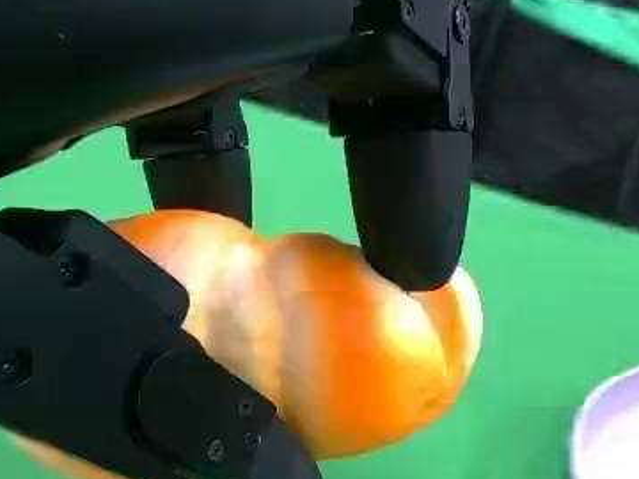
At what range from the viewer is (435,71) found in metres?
0.127

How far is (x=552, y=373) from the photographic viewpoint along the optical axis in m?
0.330

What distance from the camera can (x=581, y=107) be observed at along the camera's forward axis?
0.907 meters

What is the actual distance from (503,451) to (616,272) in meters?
0.218

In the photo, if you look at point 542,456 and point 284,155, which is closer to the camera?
point 542,456

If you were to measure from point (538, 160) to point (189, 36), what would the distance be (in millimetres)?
942

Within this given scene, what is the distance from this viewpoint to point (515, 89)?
92.7 centimetres

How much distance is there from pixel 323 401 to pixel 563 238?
1.288ft

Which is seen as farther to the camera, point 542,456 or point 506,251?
point 506,251

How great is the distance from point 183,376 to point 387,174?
0.056m

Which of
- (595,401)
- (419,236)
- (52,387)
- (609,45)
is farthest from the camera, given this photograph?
(609,45)

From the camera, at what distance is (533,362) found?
0.335 meters

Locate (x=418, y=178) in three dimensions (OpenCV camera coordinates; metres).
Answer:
(0.018, -0.011, 0.130)

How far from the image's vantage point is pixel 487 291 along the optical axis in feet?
1.277

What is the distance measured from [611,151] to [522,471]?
754mm

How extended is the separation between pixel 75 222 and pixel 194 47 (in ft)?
0.103

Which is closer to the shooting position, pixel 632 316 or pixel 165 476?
pixel 165 476

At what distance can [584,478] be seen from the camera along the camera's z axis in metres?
0.243

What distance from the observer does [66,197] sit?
39.9 centimetres

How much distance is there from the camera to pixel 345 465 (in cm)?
25.4

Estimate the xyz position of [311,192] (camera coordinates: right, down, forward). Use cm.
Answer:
(-0.5, -3.2, 47.2)

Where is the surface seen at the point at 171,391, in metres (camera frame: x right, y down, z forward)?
(-0.020, 0.020, 0.095)

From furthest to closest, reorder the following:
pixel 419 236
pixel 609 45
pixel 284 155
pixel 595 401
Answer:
pixel 609 45 → pixel 284 155 → pixel 595 401 → pixel 419 236
